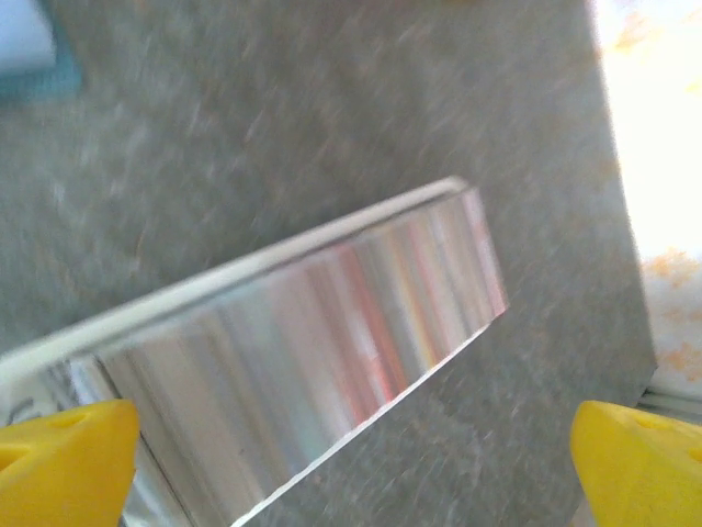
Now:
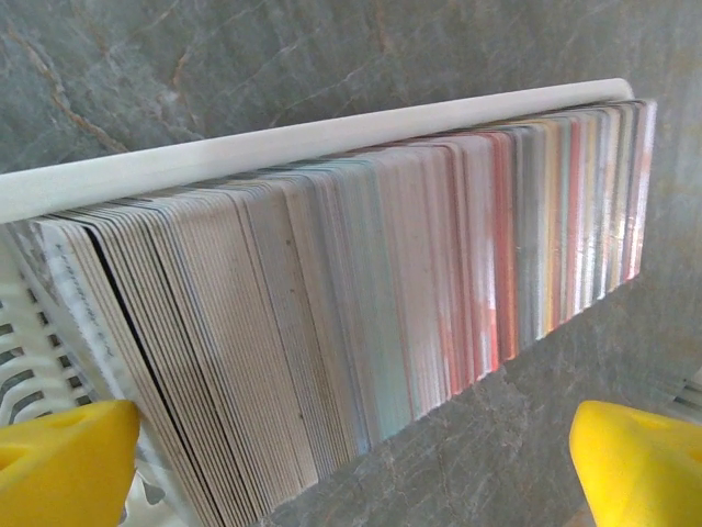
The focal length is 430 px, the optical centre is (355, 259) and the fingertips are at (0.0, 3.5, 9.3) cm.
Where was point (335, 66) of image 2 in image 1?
[242, 218]
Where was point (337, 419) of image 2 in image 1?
[270, 451]
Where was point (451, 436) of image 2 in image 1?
[406, 470]
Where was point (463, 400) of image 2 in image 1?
[409, 436]
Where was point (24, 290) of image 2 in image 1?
[55, 406]
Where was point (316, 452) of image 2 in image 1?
[259, 477]
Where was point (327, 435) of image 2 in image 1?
[264, 463]
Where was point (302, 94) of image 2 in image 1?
[222, 242]
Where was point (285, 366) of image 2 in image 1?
[224, 418]
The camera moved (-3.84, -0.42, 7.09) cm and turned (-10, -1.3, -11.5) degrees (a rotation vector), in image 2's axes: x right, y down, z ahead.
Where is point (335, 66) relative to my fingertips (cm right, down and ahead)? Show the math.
Same point in image 1: (242, 218)
Lens distortion: small
With the camera's turn undone = (242, 218) rotated by (10, 1.3, 11.5) degrees = (267, 119)
Disparity in x = 267 - 335 = -68 px
Pixels from centre = 267 - 355 = -88 px
Depth = (focal length · move right - pixels from centre · move ahead) / disparity = (430 · (-3.84) - (-88) · 7.09) / (-68) = (-1651.2 - (-623.92)) / (-68) = -1027.28 / (-68) = 15.1 cm
Right of the camera = (x - centre x) · depth / focal length = (335 - 355) · 15.1 / 430 = -0.7 cm
Down from the camera = (y - centre y) · depth / focal length = (66 - 259) · 15.1 / 430 = -6.8 cm
From the fingertips = (right, down, depth) - fingertips = (-0.7, -6.8, 15.1) - (0.0, 3.5, 9.3) = (-0.7, -10.3, 5.8) cm
If I closed now, would that point be between the fingertips? no
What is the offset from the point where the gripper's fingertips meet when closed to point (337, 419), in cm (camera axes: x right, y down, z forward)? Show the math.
Same point in image 1: (270, 451)
Lens distortion: small
With the camera's turn undone = (270, 451) rotated by (10, 1.3, 11.5) degrees = (257, 348)
Disparity in x = 257 - 337 = -80 px
Pixels from centre = 257 - 355 = -98 px
Depth = (focal length · move right - pixels from centre · move ahead) / disparity = (430 · (-3.84) - (-98) · 7.09) / (-80) = (-1651.2 - (-694.82)) / (-80) = -956.38 / (-80) = 12.0 cm
Right of the camera = (x - centre x) · depth / focal length = (337 - 355) · 12.0 / 430 = -0.5 cm
Down from the camera = (y - centre y) · depth / focal length = (419 - 259) · 12.0 / 430 = 4.5 cm
From the fingertips = (right, down, depth) - fingertips = (-0.5, 4.5, 12.0) - (0.0, 3.5, 9.3) = (-0.5, 1.0, 2.7) cm
If I closed now, would that point be between the fingertips? no
